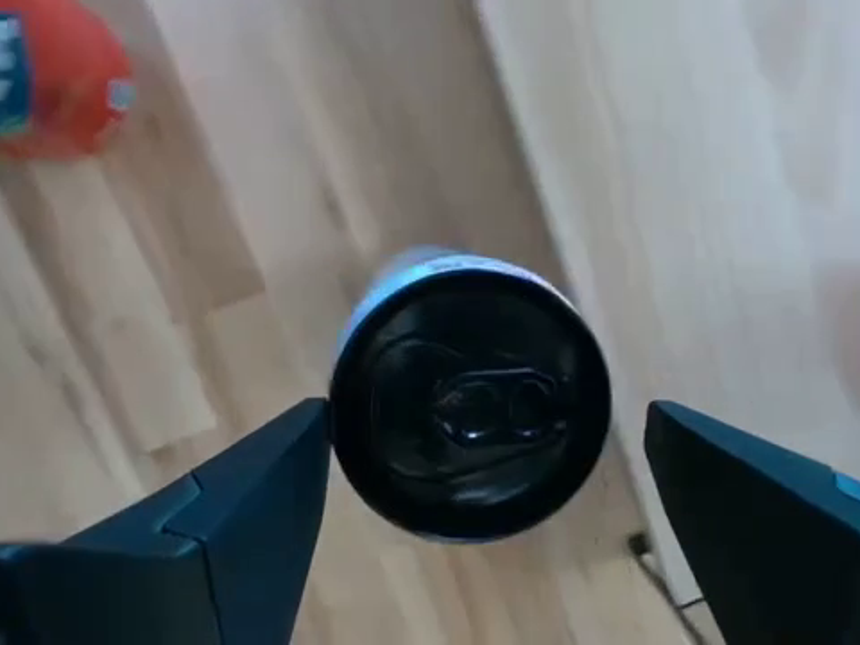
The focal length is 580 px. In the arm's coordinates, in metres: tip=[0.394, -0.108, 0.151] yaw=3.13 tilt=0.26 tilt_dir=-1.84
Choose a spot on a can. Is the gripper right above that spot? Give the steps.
Can: at (470, 393)
Spot straight below the gripper: (501, 418)
Error right in the image ≈ -0.006 m
Error up in the image ≈ 0.005 m
Image right, in the arm's axes = (cos(yaw), sin(yaw)) = (cos(3.13), sin(3.13)) = (-1.000, 0.012)
Image up, in the arm's axes = (-sin(yaw), cos(yaw)) = (-0.012, -1.000)
Move = error right × image right + error up × image up = -0.006 × (-1.000, 0.012) + 0.005 × (-0.012, -1.000) = (0.006, -0.005) m
New position = tip + move = (0.394, -0.108) + (0.006, -0.005) = (0.400, -0.113) m
Distance to move = √(0.006² + (-0.005)²) = 0.008 m
Lined up (within 0.02 m)? 0.008 < 0.02, so yes
